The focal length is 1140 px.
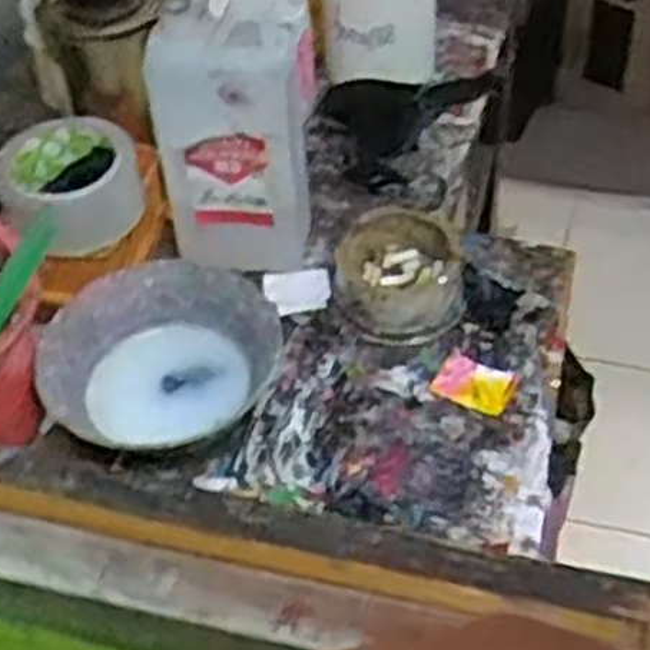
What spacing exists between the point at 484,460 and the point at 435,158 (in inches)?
12.60

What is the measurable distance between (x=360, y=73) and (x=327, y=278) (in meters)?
0.234

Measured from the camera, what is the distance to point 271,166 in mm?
811

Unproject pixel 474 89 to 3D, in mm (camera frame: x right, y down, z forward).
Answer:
(135, -213, 1014)

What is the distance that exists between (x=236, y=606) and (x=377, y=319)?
0.359m

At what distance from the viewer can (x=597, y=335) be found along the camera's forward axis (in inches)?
72.76

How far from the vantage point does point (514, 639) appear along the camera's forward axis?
29.8 cm

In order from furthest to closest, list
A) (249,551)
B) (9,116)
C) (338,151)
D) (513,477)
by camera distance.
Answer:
(9,116) > (338,151) > (513,477) > (249,551)

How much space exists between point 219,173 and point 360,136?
8.09 inches

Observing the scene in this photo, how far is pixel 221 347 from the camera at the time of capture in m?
0.809

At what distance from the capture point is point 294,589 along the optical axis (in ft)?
1.620

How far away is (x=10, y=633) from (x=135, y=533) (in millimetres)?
72

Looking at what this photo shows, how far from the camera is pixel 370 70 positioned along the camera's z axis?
3.286 ft

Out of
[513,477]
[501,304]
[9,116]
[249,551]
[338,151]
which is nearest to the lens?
[249,551]

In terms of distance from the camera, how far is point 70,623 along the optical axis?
0.525m

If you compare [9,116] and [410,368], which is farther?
[9,116]

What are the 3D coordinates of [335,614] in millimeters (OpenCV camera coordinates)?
(5, 122, 483)

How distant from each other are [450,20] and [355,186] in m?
0.240

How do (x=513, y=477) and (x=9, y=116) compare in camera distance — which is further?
(x=9, y=116)

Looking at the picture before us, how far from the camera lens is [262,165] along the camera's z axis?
808 mm

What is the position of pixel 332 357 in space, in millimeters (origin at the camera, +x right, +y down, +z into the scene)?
(6, 23, 825)

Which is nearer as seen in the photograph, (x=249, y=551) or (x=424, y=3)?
(x=249, y=551)

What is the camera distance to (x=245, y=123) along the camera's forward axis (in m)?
0.780
